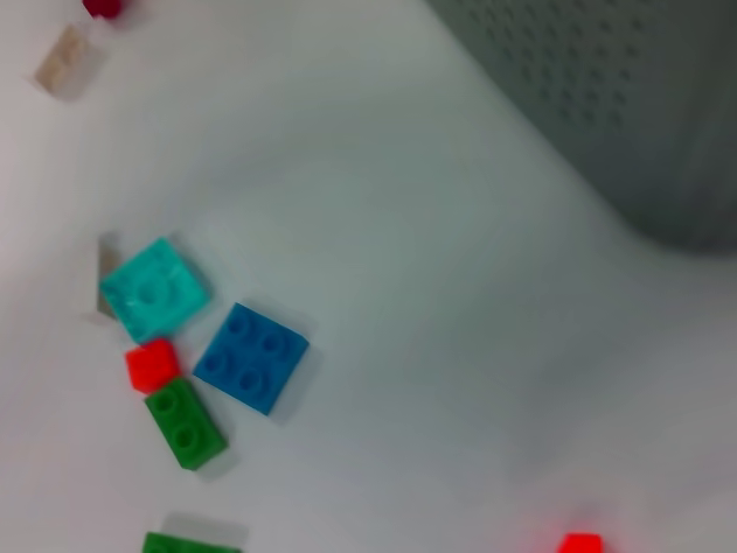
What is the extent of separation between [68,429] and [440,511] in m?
0.145

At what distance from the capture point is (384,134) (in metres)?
0.293

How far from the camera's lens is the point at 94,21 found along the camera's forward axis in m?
0.347

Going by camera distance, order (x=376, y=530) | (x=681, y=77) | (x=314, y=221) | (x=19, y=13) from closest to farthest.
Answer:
(x=681, y=77)
(x=376, y=530)
(x=314, y=221)
(x=19, y=13)

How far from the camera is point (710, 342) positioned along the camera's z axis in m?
0.240

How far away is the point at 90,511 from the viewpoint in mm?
261

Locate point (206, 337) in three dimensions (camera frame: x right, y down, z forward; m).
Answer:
(-0.063, 0.024, 0.277)

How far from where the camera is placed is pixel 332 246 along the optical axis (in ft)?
0.918

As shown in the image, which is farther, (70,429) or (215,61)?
(215,61)

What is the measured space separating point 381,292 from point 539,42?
0.104 m

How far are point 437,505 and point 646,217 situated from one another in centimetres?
12.1

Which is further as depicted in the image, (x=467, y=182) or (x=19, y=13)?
(x=19, y=13)

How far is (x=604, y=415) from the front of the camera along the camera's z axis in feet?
0.781

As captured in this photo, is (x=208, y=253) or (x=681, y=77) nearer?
(x=681, y=77)

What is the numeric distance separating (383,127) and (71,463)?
7.05 inches

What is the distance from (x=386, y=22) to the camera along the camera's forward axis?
313mm

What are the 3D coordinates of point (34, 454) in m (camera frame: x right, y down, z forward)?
(-0.127, 0.068, 0.273)

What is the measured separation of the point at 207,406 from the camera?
0.874ft

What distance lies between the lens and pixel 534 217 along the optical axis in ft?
0.877

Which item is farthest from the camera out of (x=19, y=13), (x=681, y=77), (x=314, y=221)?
(x=19, y=13)

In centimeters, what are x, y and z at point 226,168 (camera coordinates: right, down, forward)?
(-6.1, -4.6, 30.3)

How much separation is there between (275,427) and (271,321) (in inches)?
1.53

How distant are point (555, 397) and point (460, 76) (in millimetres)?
138
